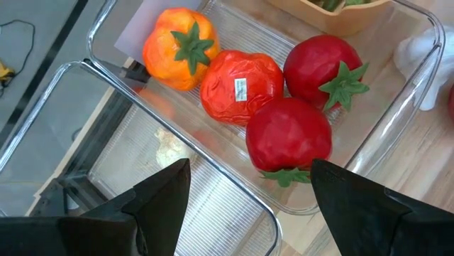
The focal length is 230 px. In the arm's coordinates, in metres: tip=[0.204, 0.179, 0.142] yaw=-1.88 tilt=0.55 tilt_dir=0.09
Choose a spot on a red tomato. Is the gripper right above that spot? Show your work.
Red tomato: pixel (243, 80)
Spot straight below the gripper: (263, 168)
Error right in the image ≈ -0.017 m
Error up in the image ≈ 0.075 m
Image right, in the arm's axes = (cos(yaw), sin(yaw)) = (cos(-1.88), sin(-1.88)) = (-0.304, -0.953)
Image up, in the arm's axes = (-sin(yaw), cos(yaw)) = (0.953, -0.304)
Move = error right × image right + error up × image up = -0.017 × (-0.304, -0.953) + 0.075 × (0.953, -0.304) = (0.077, -0.007) m
Goal = tip + move = (0.204, 0.179) + (0.077, -0.007) = (0.281, 0.172) m
Length of the move = √(0.077² + (-0.007)²) = 0.077 m
Lined up (within 0.02 m)? 0.077 ≥ 0.02, so no
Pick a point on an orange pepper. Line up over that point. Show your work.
Orange pepper: pixel (181, 47)
Spot straight below the gripper: (263, 168)
Error right in the image ≈ -0.075 m
Error up in the image ≈ 0.112 m
Image right, in the arm's axes = (cos(yaw), sin(yaw)) = (cos(-1.88), sin(-1.88)) = (-0.304, -0.953)
Image up, in the arm's axes = (-sin(yaw), cos(yaw)) = (0.953, -0.304)
Move = error right × image right + error up × image up = -0.075 × (-0.304, -0.953) + 0.112 × (0.953, -0.304) = (0.130, 0.037) m
Goal = tip + move = (0.204, 0.179) + (0.130, 0.037) = (0.334, 0.216) m
Length of the move = √(0.130² + 0.037²) = 0.135 m
Already lined up (within 0.02 m)? 0.135 ≥ 0.02, so no
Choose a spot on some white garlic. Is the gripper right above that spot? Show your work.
White garlic: pixel (415, 46)
Spot straight below the gripper: (263, 168)
Error right in the image ≈ 0.148 m
Error up in the image ≈ 0.121 m
Image right, in the arm's axes = (cos(yaw), sin(yaw)) = (cos(-1.88), sin(-1.88)) = (-0.304, -0.953)
Image up, in the arm's axes = (-sin(yaw), cos(yaw)) = (0.953, -0.304)
Move = error right × image right + error up × image up = 0.148 × (-0.304, -0.953) + 0.121 × (0.953, -0.304) = (0.070, -0.178) m
Goal = tip + move = (0.204, 0.179) + (0.070, -0.178) = (0.274, 0.001) m
Length of the move = √(0.070² + (-0.178)²) = 0.191 m
Lined up (within 0.02 m)? 0.191 ≥ 0.02, so no
